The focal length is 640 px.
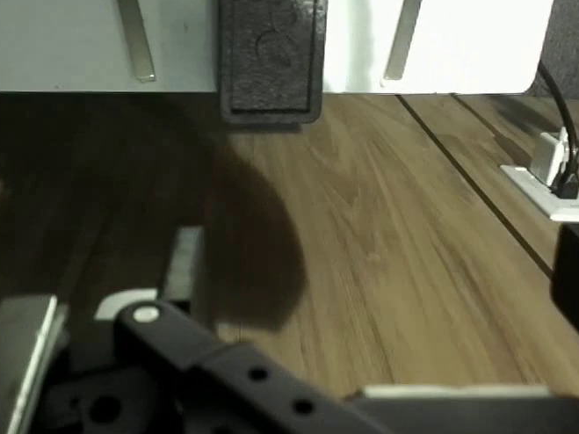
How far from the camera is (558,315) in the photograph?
536mm

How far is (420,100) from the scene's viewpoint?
1060 millimetres

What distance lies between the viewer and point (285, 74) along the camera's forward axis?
31.4 cm

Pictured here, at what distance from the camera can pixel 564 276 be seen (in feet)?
0.53

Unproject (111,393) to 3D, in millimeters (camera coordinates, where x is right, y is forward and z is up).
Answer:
(-32, 115, -31)

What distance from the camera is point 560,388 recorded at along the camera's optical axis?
0.46m

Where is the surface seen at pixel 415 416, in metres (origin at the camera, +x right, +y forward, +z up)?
(0.017, 0.091, -0.027)

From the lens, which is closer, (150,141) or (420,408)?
(420,408)

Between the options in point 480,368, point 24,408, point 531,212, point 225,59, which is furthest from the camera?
point 531,212

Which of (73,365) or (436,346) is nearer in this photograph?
(73,365)

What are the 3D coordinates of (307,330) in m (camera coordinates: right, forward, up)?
(0.014, 0.493, -0.086)

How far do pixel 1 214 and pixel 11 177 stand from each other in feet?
0.30

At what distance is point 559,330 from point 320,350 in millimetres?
194

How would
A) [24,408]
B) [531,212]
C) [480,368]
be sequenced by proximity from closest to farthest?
[24,408]
[480,368]
[531,212]

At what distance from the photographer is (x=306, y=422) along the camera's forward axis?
8.2 cm

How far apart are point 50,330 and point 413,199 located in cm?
63.6

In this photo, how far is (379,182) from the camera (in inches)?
29.43

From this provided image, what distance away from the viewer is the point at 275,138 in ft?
2.79

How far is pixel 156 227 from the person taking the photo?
618 millimetres

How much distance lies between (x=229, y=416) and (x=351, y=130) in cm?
83.1

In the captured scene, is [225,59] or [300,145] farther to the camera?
[300,145]

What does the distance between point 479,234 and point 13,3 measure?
49.3cm

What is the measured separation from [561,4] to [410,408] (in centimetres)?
117.7
